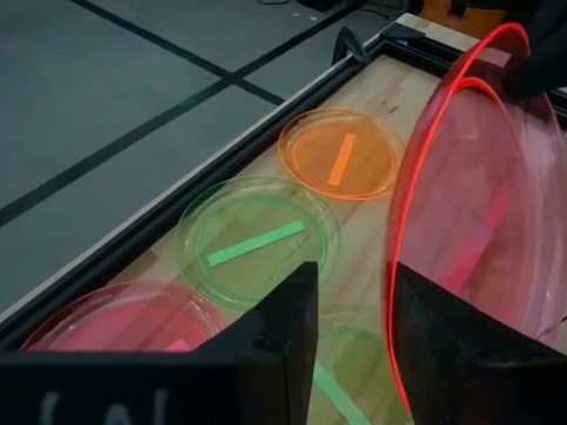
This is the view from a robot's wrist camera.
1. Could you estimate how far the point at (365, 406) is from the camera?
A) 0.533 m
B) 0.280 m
B
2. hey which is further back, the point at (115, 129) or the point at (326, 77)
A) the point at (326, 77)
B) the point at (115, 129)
B
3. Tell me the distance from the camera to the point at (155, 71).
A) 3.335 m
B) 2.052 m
B
